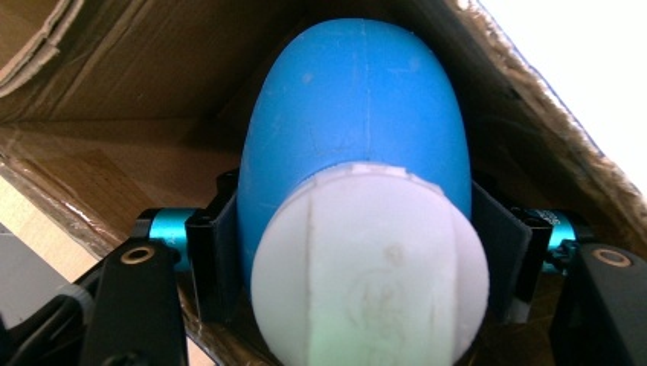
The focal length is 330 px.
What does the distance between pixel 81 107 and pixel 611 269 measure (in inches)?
5.84

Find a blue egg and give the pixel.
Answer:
[359, 115]

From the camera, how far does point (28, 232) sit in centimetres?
26.7

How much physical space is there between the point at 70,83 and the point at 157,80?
1.66 inches

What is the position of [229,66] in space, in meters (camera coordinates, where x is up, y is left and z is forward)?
(0.066, 0.053, 0.185)

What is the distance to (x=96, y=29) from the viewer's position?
0.287 ft

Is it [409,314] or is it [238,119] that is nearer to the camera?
[409,314]

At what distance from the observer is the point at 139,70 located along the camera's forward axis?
0.120 m

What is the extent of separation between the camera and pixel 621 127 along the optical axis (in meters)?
0.218

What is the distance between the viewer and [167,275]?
6.3 centimetres

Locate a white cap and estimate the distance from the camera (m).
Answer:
[370, 267], 0.054 m

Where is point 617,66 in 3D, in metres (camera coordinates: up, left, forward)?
(0.075, -0.188, 0.211)

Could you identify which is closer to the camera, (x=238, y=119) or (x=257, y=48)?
(x=257, y=48)

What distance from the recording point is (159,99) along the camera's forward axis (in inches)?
5.85

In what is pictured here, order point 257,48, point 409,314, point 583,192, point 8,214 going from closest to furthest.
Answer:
point 409,314 < point 583,192 < point 257,48 < point 8,214

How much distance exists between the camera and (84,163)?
0.329 feet

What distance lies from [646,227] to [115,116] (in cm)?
16.7

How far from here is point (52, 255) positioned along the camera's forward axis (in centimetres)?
27.1
